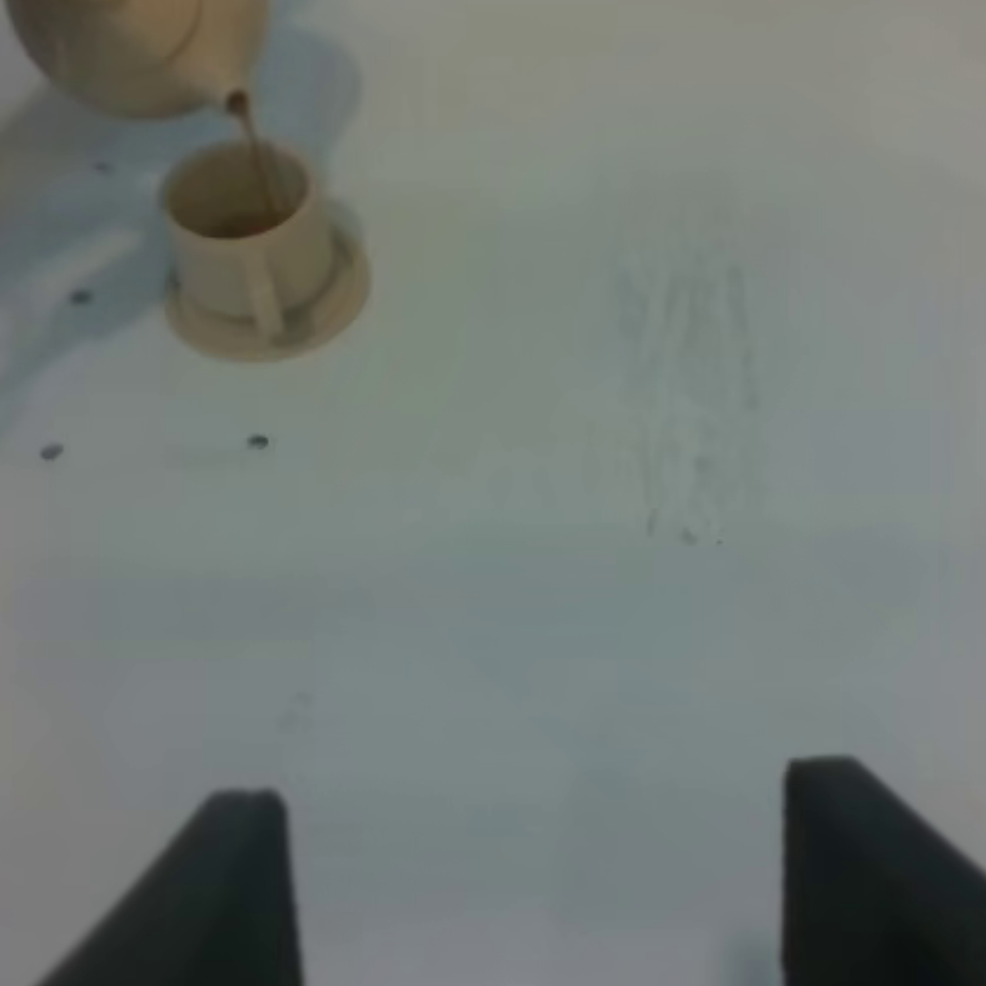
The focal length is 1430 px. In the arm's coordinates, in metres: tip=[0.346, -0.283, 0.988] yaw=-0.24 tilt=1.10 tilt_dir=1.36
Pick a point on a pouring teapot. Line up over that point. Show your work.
Pouring teapot: pixel (140, 3)
Going straight down, the gripper lands: below the picture
Gap right in the picture ≈ -0.088 m
Gap up in the picture ≈ 0.282 m
Picture right, in the arm's axes = (cos(yaw), sin(yaw)) = (cos(-0.24), sin(-0.24)) = (0.971, -0.238)
Picture up, in the arm's axes = (-sin(yaw), cos(yaw)) = (0.238, 0.971)
Move = gap right · picture right + gap up · picture up = -0.088 · (0.971, -0.238) + 0.282 · (0.238, 0.971) = (-0.018, 0.295) m
New position = tip + move = (0.346, -0.283) + (-0.018, 0.295) = (0.328, 0.012) m
Distance to move = √((-0.018)² + 0.295²) = 0.296 m
Lined up before the move (within 0.02 m)? 0.296 ≥ 0.02, so no
